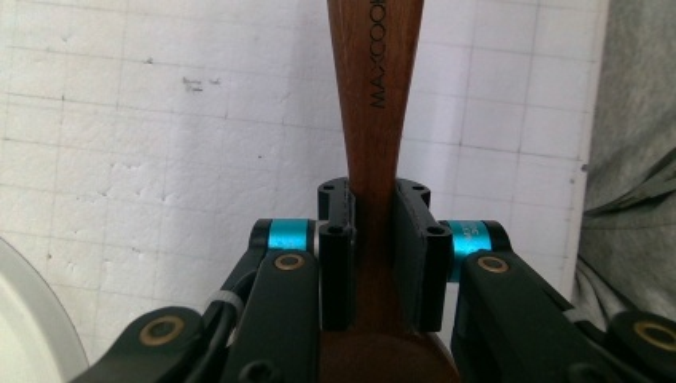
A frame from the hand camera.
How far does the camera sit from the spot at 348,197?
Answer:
Roughly 0.084 m
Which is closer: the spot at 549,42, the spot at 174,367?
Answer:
The spot at 174,367
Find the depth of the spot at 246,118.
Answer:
Roughly 0.141 m
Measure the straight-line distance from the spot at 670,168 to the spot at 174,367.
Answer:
Roughly 0.282 m
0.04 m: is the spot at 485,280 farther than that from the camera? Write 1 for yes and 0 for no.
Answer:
1
